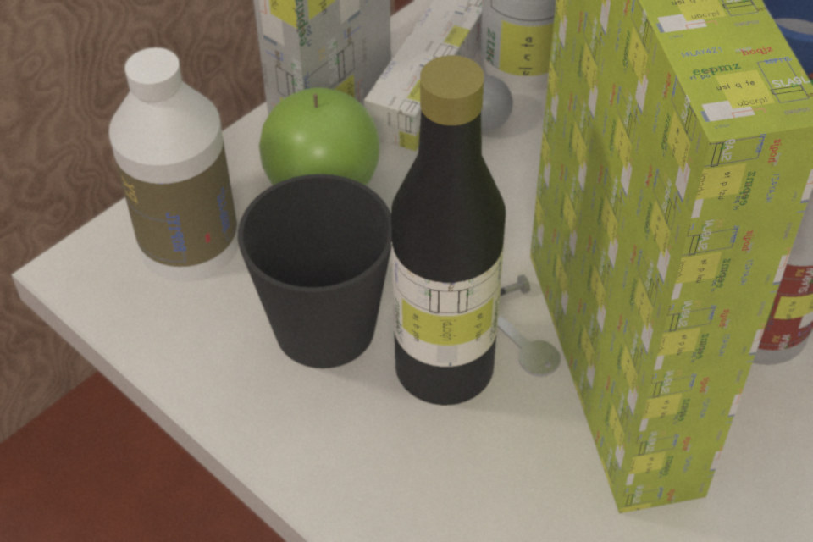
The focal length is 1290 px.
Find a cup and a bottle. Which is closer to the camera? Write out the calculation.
Cup: pixel (318, 252), depth: about 79.1 cm
Bottle: pixel (447, 244), depth: about 65.0 cm
Depths: 65.0 < 79.1
Answer: bottle
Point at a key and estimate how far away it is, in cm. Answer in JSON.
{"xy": [532, 351], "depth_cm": 78.0}
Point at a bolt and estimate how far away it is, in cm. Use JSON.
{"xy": [517, 286], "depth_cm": 80.6}
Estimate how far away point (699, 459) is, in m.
0.683
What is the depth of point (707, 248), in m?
0.541
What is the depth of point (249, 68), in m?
1.480
